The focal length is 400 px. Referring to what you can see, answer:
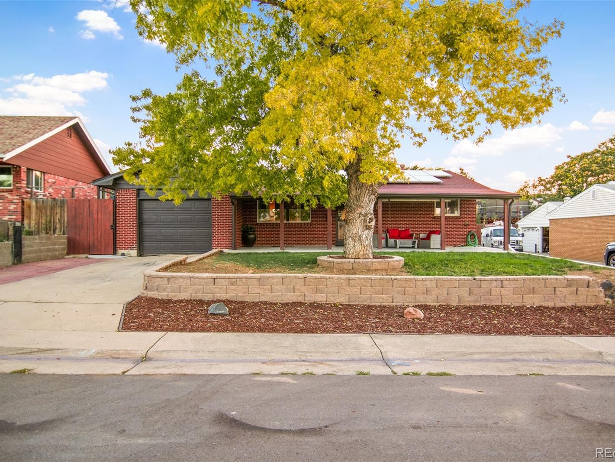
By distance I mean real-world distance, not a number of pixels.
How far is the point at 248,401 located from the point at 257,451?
2.96ft

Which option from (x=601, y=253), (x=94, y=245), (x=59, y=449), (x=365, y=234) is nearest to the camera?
(x=59, y=449)

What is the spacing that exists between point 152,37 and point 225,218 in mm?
8734

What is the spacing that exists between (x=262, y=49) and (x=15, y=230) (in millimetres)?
9419

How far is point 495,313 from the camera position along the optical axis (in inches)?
271

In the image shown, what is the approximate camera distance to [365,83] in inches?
304

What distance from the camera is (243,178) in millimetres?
9158

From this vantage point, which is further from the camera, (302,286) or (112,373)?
(302,286)

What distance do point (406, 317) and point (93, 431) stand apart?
484 centimetres

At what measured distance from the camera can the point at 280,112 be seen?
732 centimetres

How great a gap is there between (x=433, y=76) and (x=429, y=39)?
2.84ft

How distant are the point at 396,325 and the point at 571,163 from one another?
1895 inches

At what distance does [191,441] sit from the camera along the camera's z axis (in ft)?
9.62

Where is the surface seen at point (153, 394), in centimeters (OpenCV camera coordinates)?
(-145, 154, 382)

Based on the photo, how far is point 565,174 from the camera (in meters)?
44.6

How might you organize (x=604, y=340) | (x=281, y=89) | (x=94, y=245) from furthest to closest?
(x=94, y=245), (x=281, y=89), (x=604, y=340)

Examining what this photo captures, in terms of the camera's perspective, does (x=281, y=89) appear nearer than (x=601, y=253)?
Yes

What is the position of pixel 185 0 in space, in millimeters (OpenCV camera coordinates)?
(-2216, -4200, 7356)

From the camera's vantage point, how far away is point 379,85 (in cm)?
735

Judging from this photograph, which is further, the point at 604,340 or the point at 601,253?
the point at 601,253

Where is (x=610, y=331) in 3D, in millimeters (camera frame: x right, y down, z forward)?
(4809, 1598, 6189)

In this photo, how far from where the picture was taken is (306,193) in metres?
11.1

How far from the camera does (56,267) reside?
1204 centimetres
